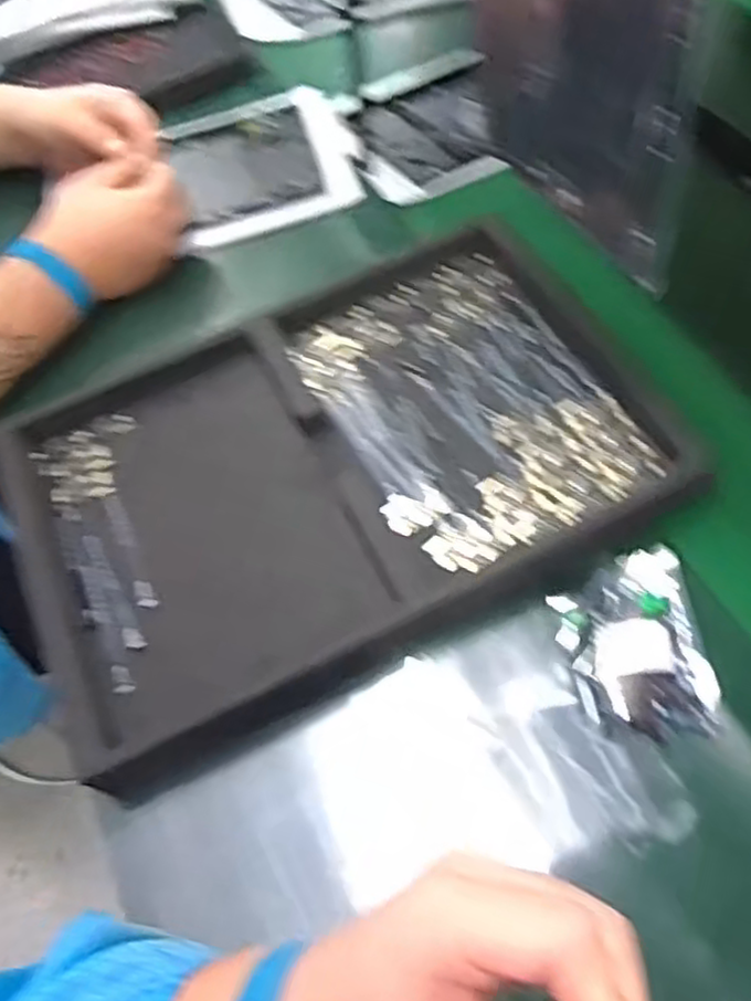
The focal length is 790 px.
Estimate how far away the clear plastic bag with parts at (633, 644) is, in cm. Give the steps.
Opposite edges: (605, 564), (663, 742)
Actual size ≈ 11.4 cm
Size in pixels = √((663 − 605)² + (742 − 564)²) = 187 px
Depth = focal length × actual size ÷ size in pixels = 790 × 11.4 ÷ 187 = 48.2 cm
